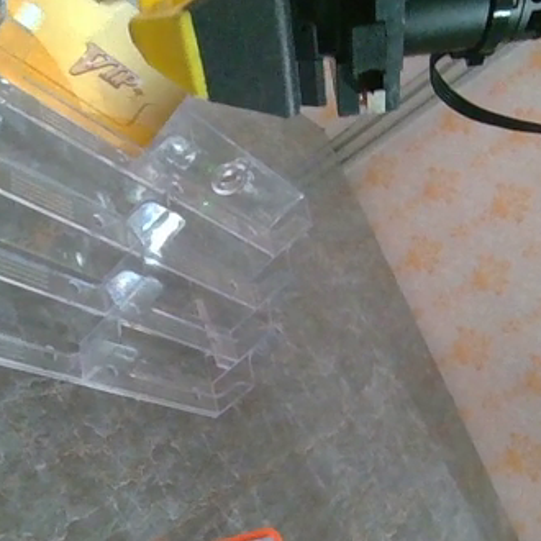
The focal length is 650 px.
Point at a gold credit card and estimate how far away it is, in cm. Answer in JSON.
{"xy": [59, 45], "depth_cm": 25.7}
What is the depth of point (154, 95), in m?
0.293
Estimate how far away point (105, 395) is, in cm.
31.7
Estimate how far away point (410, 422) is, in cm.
61.3
